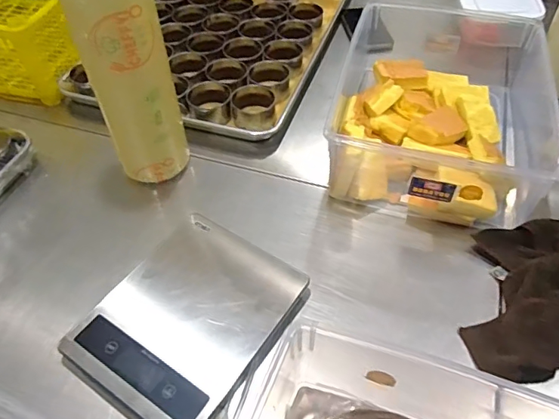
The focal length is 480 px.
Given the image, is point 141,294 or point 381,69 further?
point 381,69

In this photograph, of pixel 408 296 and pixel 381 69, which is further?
pixel 381 69

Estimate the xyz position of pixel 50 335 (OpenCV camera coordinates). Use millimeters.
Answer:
(-259, 142, 560)

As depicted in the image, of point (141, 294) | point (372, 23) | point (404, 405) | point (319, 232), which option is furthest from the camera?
point (372, 23)

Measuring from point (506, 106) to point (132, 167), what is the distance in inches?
24.24

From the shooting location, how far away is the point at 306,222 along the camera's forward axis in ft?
2.12

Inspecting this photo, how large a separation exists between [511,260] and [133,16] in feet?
1.72

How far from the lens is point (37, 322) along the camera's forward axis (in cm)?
57.1

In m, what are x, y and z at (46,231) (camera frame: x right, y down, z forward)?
(-0.312, 0.029, 0.658)

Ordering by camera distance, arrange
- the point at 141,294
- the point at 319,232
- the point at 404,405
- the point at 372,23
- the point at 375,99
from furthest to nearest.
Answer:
the point at 372,23, the point at 375,99, the point at 319,232, the point at 141,294, the point at 404,405

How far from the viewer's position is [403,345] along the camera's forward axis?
0.53 meters

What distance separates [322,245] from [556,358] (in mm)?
287

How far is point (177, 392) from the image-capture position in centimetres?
49.2

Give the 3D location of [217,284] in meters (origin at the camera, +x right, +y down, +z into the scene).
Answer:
(-0.072, 0.088, 0.575)

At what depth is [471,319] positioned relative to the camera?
55.4cm

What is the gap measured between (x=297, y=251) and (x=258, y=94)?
28.6cm

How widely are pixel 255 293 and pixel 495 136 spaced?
43.5 centimetres

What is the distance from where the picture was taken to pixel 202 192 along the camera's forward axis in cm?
70.2

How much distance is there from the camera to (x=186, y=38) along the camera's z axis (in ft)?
2.88

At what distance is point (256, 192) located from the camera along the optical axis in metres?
0.69

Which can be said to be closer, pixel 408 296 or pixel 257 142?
pixel 408 296

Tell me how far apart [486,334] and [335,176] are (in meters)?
0.26

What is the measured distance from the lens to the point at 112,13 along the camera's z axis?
1.658 ft
